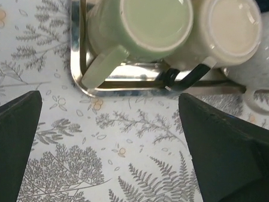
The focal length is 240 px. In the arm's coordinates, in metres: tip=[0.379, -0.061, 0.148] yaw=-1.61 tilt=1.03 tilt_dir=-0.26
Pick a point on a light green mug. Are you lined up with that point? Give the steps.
Light green mug: at (155, 15)
Going straight down, the gripper lands at: (72, 95)
Gap right in the image ≈ 0.052 m
Gap up in the image ≈ 0.070 m
Image right, in the arm's axes = (cos(yaw), sin(yaw)) = (cos(-1.61), sin(-1.61)) = (-0.039, -0.999)
Image up, in the arm's axes = (-sin(yaw), cos(yaw)) = (0.999, -0.039)
Move = gap right × image right + gap up × image up = 0.052 × (-0.039, -0.999) + 0.070 × (0.999, -0.039) = (0.068, -0.055) m
New position = tip + move = (0.379, -0.061) + (0.068, -0.055) = (0.447, -0.116) m
Length of the move = √(0.068² + (-0.055)²) = 0.087 m
Lined up (within 0.02 m)? 0.087 ≥ 0.02, so no
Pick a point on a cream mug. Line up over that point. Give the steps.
Cream mug: at (229, 24)
Going straight down, the gripper lands at: (72, 95)
Gap right in the image ≈ 0.138 m
Gap up in the image ≈ 0.071 m
Image right, in the arm's axes = (cos(yaw), sin(yaw)) = (cos(-1.61), sin(-1.61)) = (-0.039, -0.999)
Image up, in the arm's axes = (-sin(yaw), cos(yaw)) = (0.999, -0.039)
Move = gap right × image right + gap up × image up = 0.138 × (-0.039, -0.999) + 0.071 × (0.999, -0.039) = (0.066, -0.141) m
New position = tip + move = (0.379, -0.061) + (0.066, -0.141) = (0.445, -0.202) m
Length of the move = √(0.066² + (-0.141)²) = 0.156 m
Already lined up (within 0.02 m)? 0.156 ≥ 0.02, so no
